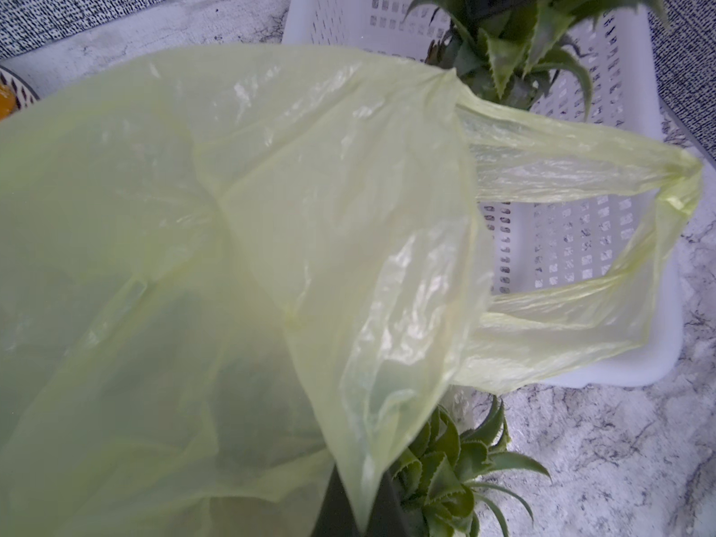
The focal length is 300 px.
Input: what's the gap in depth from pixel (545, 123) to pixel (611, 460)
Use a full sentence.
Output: The camera's distance to pixel (611, 460) is greater than its distance to pixel (545, 123) by 12.3 cm.
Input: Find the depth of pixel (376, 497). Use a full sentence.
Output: The camera depth at pixel (376, 497) is 6.4 cm.
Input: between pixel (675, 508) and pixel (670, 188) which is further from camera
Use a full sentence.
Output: Of pixel (675, 508) and pixel (670, 188), the camera is farther from pixel (675, 508).
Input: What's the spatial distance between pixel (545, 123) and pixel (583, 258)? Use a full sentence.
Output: Between pixel (545, 123) and pixel (583, 258), the distance is 14.4 cm.
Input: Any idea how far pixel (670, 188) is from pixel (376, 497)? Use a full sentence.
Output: Pixel (376, 497) lies at a distance from pixel (670, 188) of about 18.4 cm.
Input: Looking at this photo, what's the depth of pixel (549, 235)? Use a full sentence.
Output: Measured from the camera, pixel (549, 235) is 27.0 cm away.
